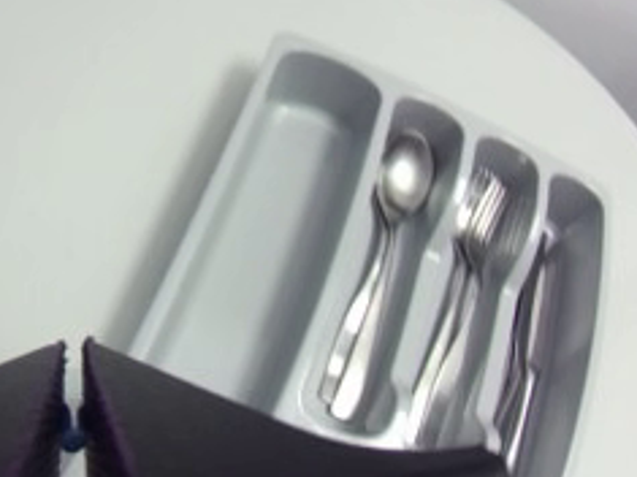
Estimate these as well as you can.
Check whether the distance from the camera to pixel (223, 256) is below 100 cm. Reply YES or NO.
YES
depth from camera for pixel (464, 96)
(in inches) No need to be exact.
20 in
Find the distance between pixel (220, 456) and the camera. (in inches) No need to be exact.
2 in
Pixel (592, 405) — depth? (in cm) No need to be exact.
37 cm
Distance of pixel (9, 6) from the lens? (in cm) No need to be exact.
43 cm
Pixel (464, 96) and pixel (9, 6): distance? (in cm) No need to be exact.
39 cm
